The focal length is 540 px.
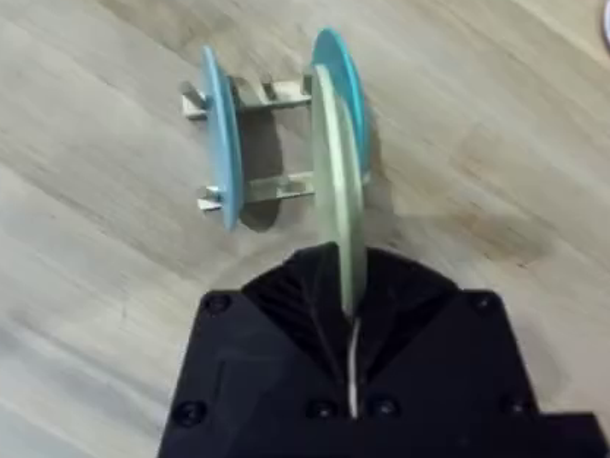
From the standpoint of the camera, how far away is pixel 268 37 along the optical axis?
0.404 metres

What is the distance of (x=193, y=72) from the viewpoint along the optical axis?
404 millimetres

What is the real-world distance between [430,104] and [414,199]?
7.5cm

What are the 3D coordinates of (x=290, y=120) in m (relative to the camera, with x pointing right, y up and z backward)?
(-0.011, 0.082, -0.406)

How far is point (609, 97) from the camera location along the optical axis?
410 mm

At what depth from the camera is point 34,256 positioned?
15.97 inches

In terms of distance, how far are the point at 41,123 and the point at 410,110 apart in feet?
0.892

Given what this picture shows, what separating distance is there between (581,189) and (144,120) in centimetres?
34.3

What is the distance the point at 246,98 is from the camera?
1.284 feet

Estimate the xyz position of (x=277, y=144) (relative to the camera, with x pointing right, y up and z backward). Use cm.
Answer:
(-2.1, 6.4, -40.6)

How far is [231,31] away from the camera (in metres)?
0.403

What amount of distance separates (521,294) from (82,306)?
1.097 ft

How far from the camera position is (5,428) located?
16.13 inches

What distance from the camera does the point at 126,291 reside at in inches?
16.06

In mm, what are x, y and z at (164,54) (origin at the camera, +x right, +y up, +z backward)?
(-103, 129, -403)

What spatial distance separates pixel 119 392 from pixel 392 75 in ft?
1.035

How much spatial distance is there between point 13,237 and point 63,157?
68 millimetres

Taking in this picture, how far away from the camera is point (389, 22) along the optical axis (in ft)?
1.330
